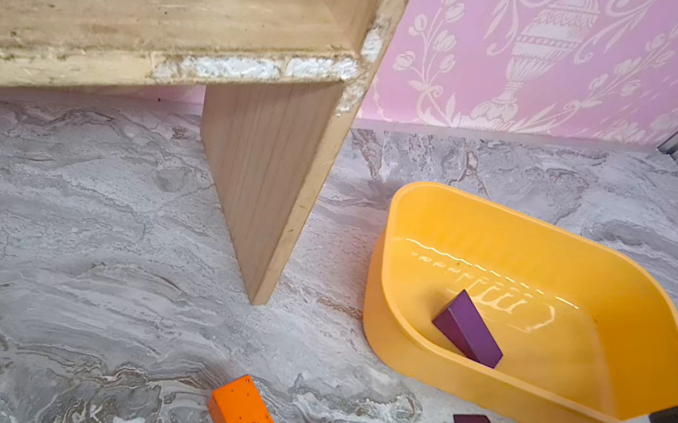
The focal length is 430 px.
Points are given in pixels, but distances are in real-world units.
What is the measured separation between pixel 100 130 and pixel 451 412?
0.401 meters

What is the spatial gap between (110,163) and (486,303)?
1.236ft

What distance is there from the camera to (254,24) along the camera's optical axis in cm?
19.5

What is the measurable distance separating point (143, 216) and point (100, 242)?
0.045 meters

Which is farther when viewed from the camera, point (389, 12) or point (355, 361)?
point (355, 361)

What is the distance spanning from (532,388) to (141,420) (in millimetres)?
266

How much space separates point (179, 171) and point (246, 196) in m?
0.112

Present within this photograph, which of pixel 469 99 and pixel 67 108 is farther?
pixel 469 99

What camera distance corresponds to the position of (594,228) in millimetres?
586

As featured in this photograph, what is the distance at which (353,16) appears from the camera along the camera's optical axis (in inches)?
8.18

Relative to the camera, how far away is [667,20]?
0.622 m

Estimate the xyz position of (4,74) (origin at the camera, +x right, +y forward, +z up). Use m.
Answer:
(-0.119, 0.138, 0.047)

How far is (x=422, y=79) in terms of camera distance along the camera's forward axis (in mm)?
582

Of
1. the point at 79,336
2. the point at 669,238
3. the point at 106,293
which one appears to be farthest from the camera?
the point at 669,238

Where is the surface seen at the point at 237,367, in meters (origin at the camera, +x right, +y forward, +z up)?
(-0.077, 0.316, -0.111)

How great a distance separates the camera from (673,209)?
667 millimetres

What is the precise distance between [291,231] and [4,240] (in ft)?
0.773

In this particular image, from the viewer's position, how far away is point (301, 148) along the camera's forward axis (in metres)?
0.259

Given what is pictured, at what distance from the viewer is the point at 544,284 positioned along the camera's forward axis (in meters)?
0.475

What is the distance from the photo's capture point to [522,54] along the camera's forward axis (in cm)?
59.7

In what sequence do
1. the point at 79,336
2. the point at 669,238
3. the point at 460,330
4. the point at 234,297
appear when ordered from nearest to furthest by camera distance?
the point at 79,336
the point at 234,297
the point at 460,330
the point at 669,238

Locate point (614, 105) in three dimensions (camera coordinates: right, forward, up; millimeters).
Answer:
(350, 711, 125)

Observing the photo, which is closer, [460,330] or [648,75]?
[460,330]
